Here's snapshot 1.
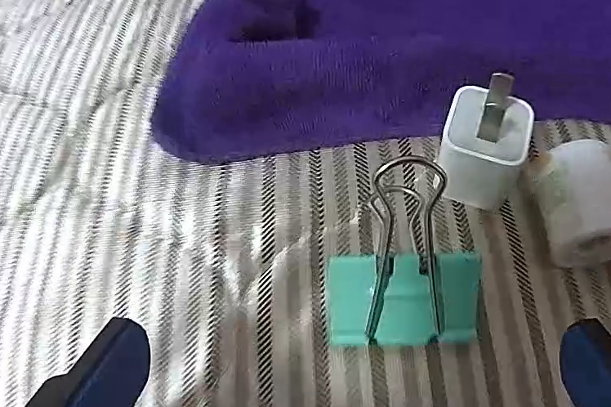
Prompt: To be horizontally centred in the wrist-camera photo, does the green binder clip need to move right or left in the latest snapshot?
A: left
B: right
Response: A: left

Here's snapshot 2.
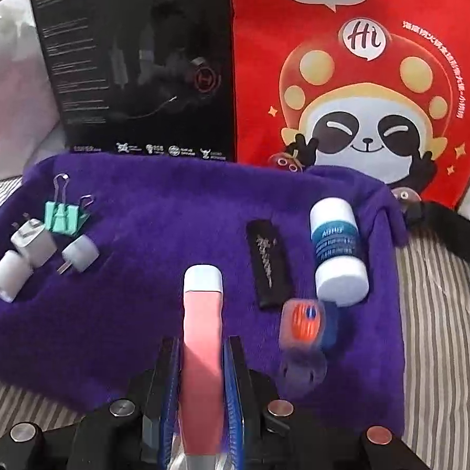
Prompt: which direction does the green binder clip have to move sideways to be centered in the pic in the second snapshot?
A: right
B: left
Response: A: right

